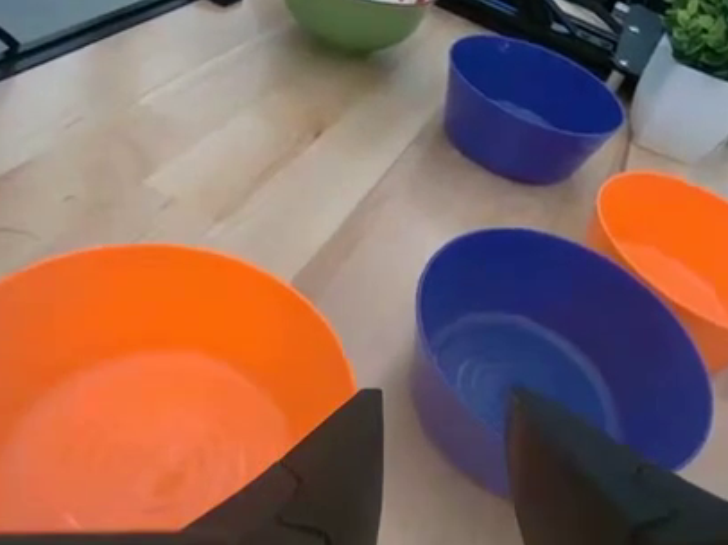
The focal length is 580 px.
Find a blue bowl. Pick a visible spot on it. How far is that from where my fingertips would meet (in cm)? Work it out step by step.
Where the fingertips would meet: pixel (453, 413), depth ≈ 10.9 cm
Blue bowl: pixel (497, 122), depth ≈ 34.1 cm
Ahead = object depth - fingertip depth = 34.1 - 10.9 = 23.2 cm
Right of the fingertips ≈ 4.9 cm
Down from the fingertips ≈ -13.1 cm
Distance = √(ahead² + right² + down²) = √(23.2² + 4.9² + (-13.1)²) = 27.1 cm
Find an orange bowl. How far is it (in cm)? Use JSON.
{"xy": [126, 379], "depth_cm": 20.4}
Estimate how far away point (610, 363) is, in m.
0.26
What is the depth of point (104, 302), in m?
0.19
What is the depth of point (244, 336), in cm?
20.7
